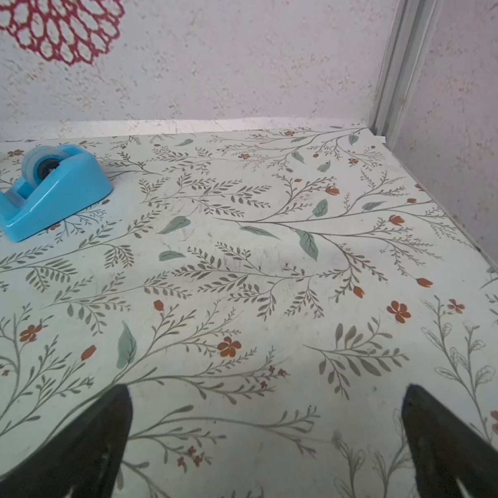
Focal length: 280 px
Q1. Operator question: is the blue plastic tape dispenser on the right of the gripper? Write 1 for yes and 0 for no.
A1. 0

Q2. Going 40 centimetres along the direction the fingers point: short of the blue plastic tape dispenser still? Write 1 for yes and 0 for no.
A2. 0

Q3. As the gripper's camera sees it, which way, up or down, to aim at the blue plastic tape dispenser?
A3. up

